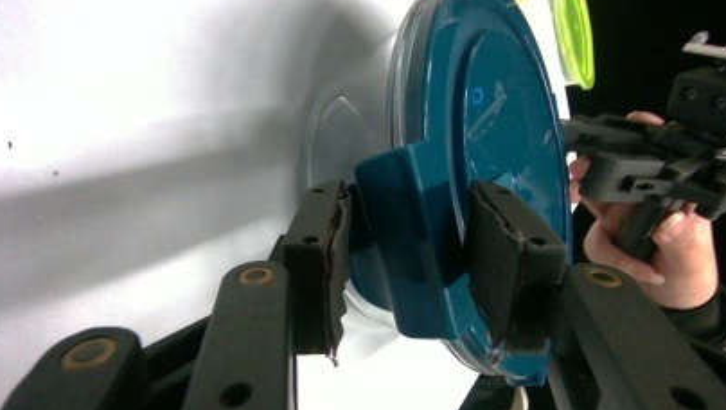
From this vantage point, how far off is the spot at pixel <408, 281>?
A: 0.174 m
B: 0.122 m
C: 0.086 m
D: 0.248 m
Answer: C
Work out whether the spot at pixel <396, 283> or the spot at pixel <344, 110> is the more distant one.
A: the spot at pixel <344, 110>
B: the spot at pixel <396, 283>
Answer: A
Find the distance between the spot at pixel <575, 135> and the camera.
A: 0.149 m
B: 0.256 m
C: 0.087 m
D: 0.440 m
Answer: B
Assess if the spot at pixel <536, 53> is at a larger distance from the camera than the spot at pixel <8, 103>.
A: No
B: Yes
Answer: B
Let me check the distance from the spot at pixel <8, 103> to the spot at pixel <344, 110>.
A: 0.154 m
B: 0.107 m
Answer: B
